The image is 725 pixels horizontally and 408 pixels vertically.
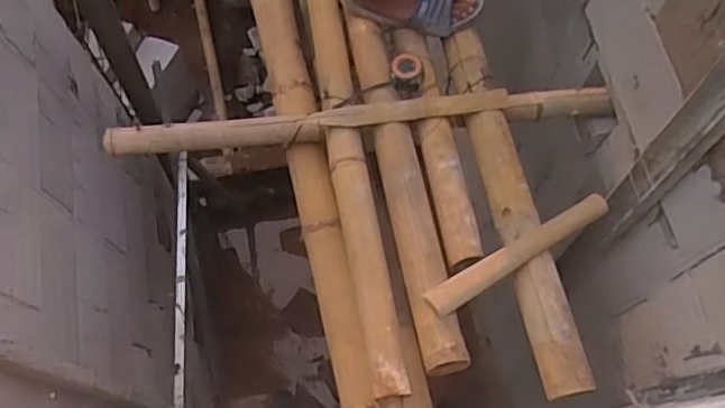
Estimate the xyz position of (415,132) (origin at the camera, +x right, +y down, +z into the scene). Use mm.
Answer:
(104, -139, 1267)

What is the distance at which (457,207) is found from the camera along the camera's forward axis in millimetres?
1181

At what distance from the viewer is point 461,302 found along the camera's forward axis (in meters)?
1.070

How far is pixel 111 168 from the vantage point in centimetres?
201.4

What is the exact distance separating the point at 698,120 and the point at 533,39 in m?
0.710

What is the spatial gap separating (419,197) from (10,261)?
81.3cm

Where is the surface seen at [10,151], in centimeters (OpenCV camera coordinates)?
(-74.1, -11.0, 136.5)

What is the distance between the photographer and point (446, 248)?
1177 mm

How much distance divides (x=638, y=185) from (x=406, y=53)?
0.511 meters

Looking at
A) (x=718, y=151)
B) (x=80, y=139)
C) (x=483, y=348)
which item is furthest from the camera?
(x=483, y=348)

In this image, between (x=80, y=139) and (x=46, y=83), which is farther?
(x=80, y=139)

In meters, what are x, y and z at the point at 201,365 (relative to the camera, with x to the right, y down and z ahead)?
(-0.665, 0.670, 2.676)

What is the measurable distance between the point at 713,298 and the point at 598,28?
0.586 metres

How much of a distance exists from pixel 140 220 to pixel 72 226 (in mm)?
627

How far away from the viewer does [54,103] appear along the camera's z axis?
5.384 ft

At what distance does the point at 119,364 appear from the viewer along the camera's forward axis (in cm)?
175.2

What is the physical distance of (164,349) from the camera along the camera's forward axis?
2.123 m

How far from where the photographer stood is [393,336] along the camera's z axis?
1074mm

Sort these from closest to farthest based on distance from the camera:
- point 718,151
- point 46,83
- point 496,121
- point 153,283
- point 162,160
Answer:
point 718,151
point 496,121
point 46,83
point 153,283
point 162,160

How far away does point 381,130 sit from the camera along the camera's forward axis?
1.241 metres

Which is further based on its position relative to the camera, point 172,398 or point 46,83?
point 172,398

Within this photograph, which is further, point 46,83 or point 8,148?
point 46,83

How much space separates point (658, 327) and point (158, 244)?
1.725 metres
